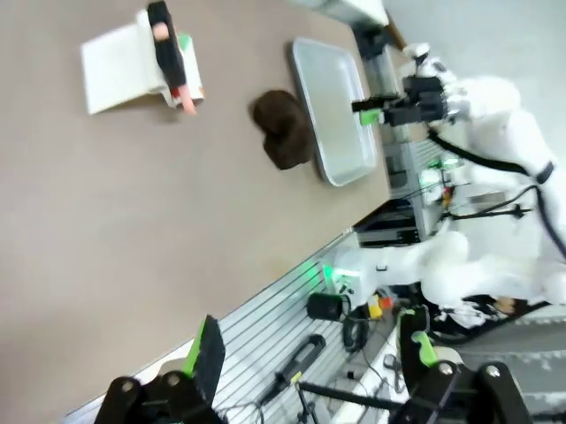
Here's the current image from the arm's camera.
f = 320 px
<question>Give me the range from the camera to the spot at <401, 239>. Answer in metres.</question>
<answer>About 2.13 m</answer>
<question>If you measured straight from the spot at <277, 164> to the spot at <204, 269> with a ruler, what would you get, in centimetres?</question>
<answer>About 25 cm</answer>
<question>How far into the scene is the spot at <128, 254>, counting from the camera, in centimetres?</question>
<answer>About 38 cm</answer>
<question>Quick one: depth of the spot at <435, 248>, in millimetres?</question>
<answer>About 809 mm</answer>
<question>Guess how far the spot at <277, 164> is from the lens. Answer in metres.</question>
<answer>About 0.60 m</answer>
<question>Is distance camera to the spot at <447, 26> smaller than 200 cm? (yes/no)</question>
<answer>No</answer>
